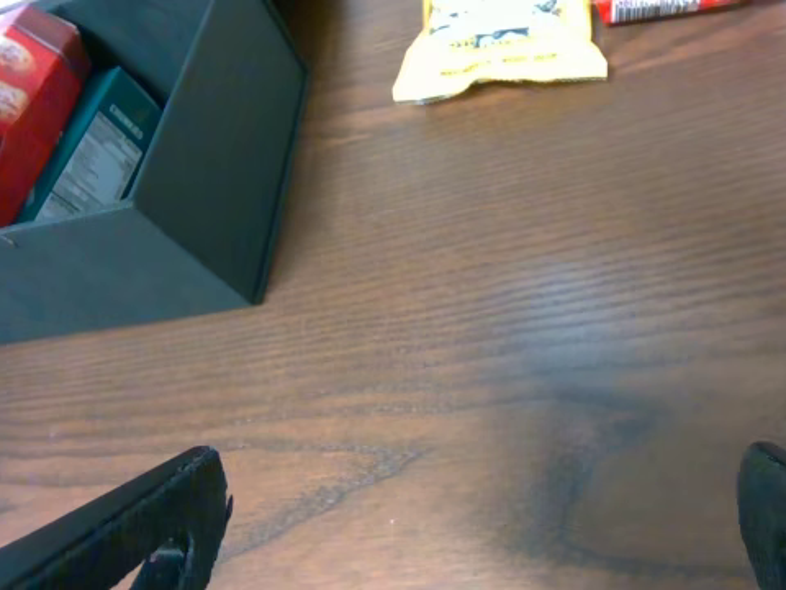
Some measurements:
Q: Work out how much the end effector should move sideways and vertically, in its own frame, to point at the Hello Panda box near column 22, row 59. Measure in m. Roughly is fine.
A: Move the gripper 0.24 m to the left and 0.07 m up.
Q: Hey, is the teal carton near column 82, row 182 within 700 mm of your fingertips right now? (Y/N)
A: Y
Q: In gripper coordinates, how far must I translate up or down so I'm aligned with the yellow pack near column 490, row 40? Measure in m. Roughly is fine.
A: The up/down offset of the yellow pack near column 490, row 40 from the tool axis, in the end effector's frame, is 0.08 m up.
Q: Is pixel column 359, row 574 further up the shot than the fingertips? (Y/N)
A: N.
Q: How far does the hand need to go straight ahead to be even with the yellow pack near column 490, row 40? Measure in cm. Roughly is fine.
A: Roughly 23 cm ahead of the tips.
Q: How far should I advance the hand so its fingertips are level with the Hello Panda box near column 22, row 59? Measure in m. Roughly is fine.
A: Estimated 0.23 m.
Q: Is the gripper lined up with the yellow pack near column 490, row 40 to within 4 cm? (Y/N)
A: N
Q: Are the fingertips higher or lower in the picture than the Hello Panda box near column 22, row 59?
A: In the picture, the fingertips appear lower than the Hello Panda box near column 22, row 59.
